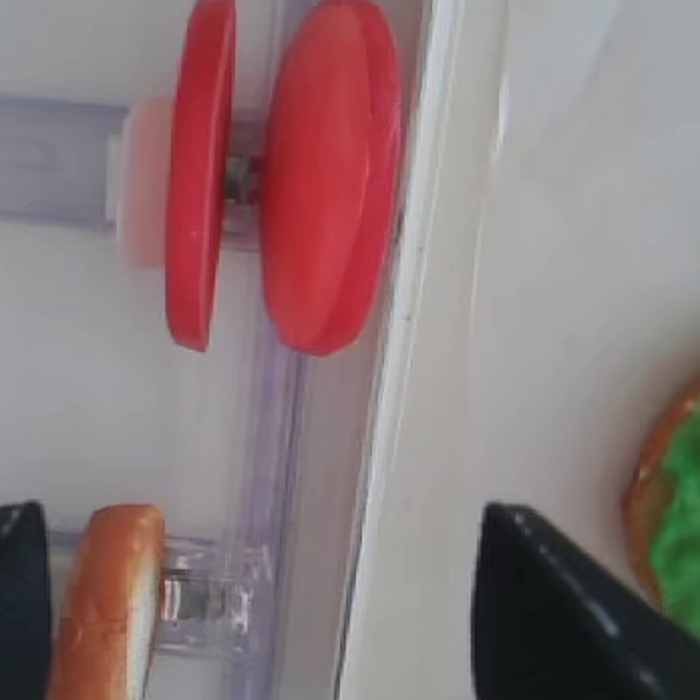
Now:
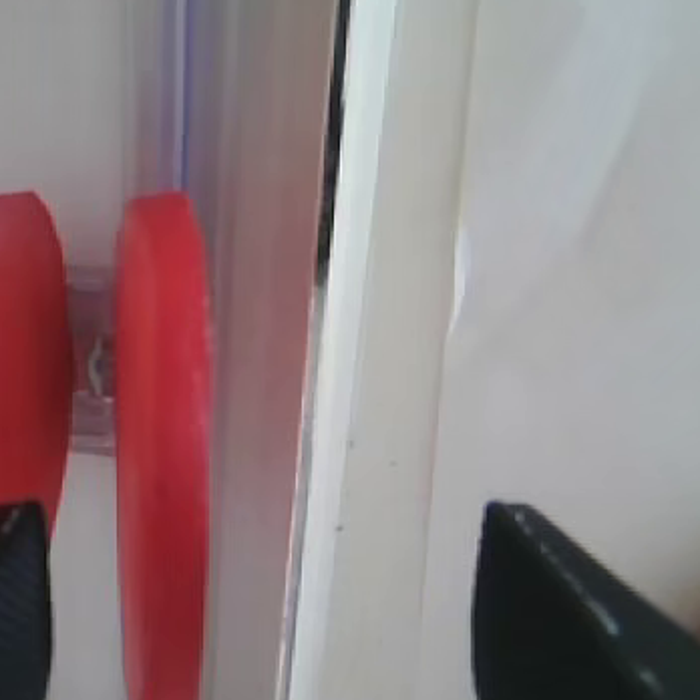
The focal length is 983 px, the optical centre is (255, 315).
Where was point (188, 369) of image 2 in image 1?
[385, 50]
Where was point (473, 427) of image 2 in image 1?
[508, 236]
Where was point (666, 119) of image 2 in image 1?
[639, 7]
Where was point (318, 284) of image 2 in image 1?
[403, 123]
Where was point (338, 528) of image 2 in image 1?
[408, 317]
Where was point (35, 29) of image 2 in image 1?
out of view
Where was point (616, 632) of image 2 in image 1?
on the gripper
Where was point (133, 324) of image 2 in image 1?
[337, 49]
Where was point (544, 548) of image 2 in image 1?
on the gripper
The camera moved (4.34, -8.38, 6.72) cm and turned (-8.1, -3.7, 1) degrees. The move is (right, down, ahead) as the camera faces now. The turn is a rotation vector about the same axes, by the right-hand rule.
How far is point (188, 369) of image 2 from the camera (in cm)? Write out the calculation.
In image 1: (385, 50)
Lens distortion: small
Corrected for the turn = (385, 50) rotated by (8.1, 3.7, -1) degrees = (452, -113)
Parallax in y = -113 - 369 = -482 px
Pixels from centre = -113 - 315 = -428 px
Depth = (focal length * move down - pixels from centre * move ahead) / parallax = (983 * (-8.38) - (-428) * 6.72) / (-482) = (-8237.54 - (-2876.16)) / (-482) = -5361.38 / (-482) = 11.1 cm
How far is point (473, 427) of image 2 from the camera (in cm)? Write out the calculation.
In image 1: (508, 236)
Lens distortion: small
Corrected for the turn = (508, 236) rotated by (8.1, 3.7, -1) degrees = (581, 85)
Parallax in y = 85 - 427 = -342 px
Pixels from centre = 85 - 315 = -230 px
Depth = (focal length * move down - pixels from centre * move ahead) / parallax = (983 * (-8.38) - (-230) * 6.72) / (-342) = (-8237.54 - (-1545.6)) / (-342) = -6691.94 / (-342) = 19.6 cm
